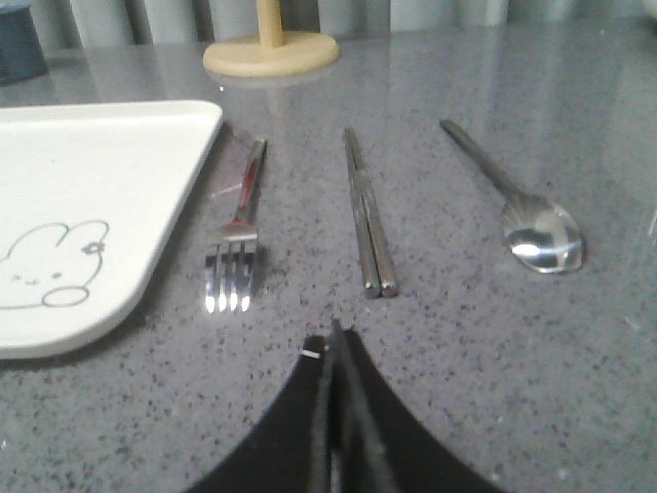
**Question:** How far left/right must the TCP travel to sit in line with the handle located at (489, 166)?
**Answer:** 96 mm right.

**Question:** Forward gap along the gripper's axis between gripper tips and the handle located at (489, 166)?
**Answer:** Approx. 211 mm.

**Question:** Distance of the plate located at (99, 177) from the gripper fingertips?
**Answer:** Approx. 271 mm.

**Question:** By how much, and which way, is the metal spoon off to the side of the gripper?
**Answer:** 102 mm right.

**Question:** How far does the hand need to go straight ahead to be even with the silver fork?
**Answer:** Approx. 120 mm.

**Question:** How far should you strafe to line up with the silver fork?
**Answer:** 49 mm left.

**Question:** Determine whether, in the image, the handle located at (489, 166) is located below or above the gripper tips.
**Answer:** Above.

